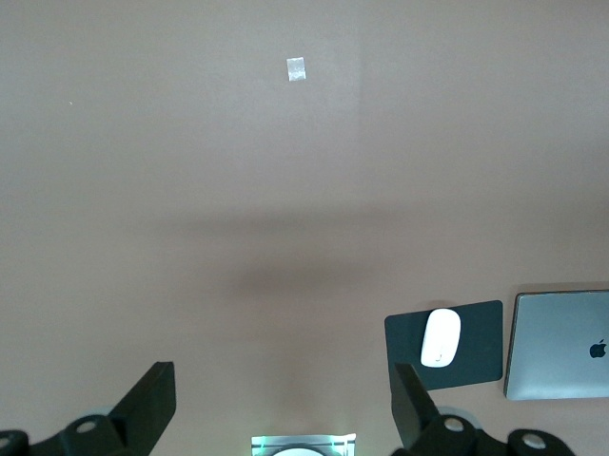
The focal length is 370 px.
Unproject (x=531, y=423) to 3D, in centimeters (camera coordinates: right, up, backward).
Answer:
(42.9, -36.7, -70.0)

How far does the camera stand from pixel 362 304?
0.62 meters

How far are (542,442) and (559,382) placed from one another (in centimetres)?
73.6

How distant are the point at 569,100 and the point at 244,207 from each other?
517 millimetres

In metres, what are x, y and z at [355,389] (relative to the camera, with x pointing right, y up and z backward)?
(0.087, -0.288, -0.669)

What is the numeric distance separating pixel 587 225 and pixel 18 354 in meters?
0.98

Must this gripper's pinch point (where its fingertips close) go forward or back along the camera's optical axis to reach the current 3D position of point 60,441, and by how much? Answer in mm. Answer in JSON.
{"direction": "back", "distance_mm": 63}

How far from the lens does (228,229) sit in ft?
1.92

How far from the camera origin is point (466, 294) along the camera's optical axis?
626 mm

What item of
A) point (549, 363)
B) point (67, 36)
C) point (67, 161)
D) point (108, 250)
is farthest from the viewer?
point (549, 363)

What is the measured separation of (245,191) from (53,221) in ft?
1.00

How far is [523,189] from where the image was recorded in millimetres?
581

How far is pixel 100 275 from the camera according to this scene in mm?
597

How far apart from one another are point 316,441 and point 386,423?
138mm

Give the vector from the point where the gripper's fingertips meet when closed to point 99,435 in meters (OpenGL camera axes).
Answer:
(-0.047, 0.006, 0.064)

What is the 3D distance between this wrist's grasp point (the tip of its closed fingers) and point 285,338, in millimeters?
489

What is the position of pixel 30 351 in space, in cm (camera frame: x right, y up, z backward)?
(-47.6, -20.5, -62.9)

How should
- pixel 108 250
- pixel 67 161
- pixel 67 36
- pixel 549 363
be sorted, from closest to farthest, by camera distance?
pixel 67 36, pixel 67 161, pixel 108 250, pixel 549 363

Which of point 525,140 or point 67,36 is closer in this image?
point 67,36

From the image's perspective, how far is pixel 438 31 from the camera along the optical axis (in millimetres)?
517

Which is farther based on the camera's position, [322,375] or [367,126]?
[322,375]

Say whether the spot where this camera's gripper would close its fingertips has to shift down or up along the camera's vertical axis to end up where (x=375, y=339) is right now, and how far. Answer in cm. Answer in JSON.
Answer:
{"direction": "down", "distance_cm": 12.6}

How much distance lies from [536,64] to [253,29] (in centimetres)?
41.0

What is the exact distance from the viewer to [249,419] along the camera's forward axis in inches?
26.76

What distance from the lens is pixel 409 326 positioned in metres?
0.64

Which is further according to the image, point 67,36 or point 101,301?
point 101,301

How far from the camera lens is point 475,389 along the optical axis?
0.68 m
